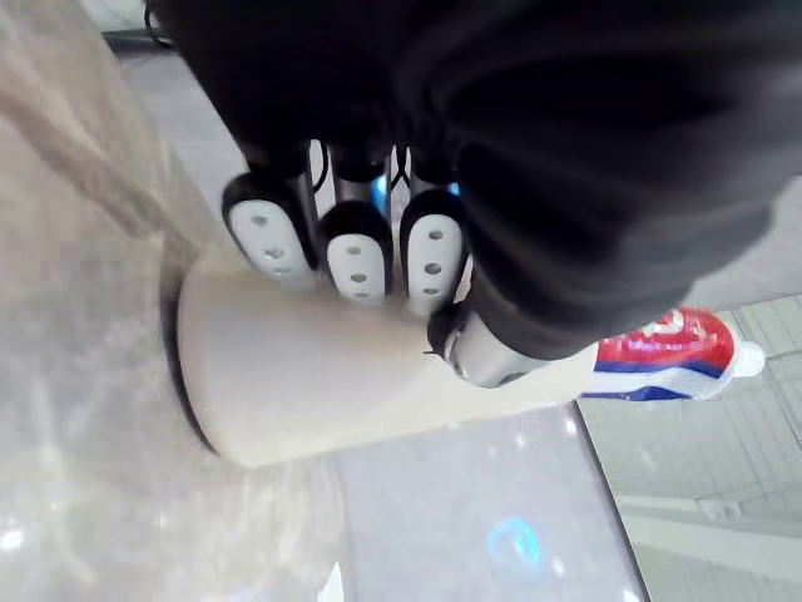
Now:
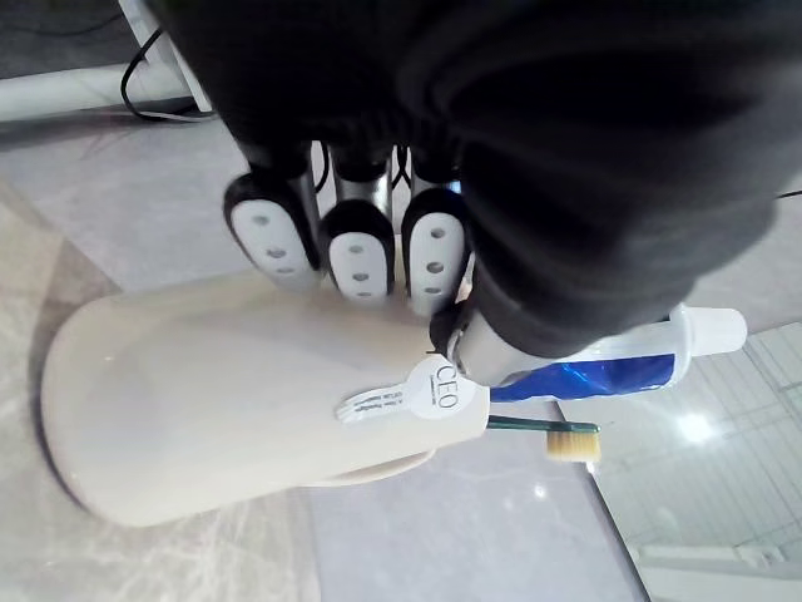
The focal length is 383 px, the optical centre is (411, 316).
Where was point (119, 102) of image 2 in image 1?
[135, 22]
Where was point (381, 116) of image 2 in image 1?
on the gripper
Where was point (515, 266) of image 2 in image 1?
on the gripper
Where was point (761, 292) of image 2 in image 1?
[761, 268]
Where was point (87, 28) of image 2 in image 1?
out of view
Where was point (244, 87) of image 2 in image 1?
on the gripper
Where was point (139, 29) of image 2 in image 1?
out of view
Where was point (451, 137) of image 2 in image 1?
on the gripper
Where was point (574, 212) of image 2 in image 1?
on the gripper
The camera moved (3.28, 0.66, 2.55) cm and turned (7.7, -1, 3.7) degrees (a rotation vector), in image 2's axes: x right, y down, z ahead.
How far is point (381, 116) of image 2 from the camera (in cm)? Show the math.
Same point in image 1: it moves with the camera, so can't triangulate
Depth ≈ 6.9 cm
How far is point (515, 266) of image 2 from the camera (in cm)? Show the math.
Same point in image 1: it moves with the camera, so can't triangulate
Depth ≈ 7.7 cm
